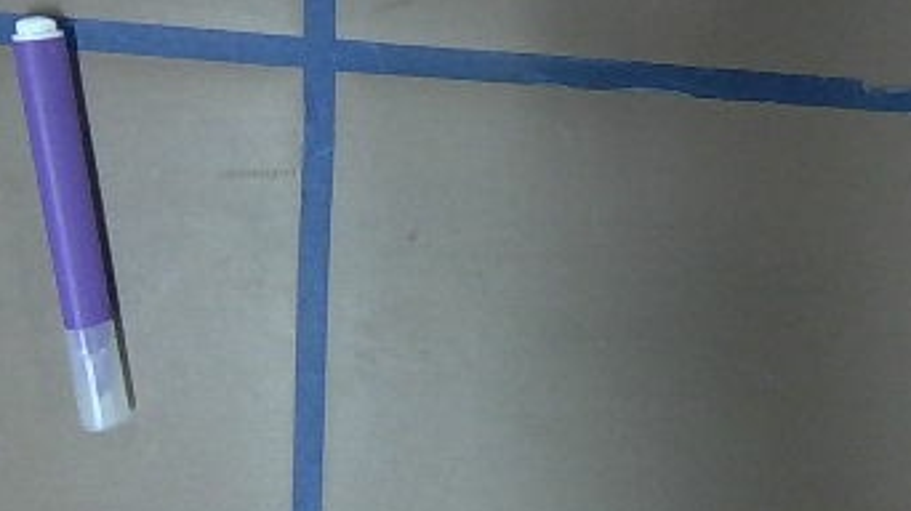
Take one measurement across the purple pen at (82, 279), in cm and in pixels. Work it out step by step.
Actual size: about 13.8 cm
Opposite edges: (34, 16), (109, 427)
Size in the image = sqrt((109 - 34)^2 + (427 - 16)^2) = 418 px
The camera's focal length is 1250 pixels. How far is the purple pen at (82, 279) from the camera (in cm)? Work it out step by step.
Depth = focal length * actual size / size in the image = 1250 * 13.8 / 418 = 41.3 cm
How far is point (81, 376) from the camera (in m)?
0.41
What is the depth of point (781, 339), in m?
0.43
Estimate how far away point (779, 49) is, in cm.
40.4
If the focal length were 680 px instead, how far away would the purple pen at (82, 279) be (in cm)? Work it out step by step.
Depth = focal length * actual size / size in the image = 680 * 13.8 / 418 = 22.4 cm
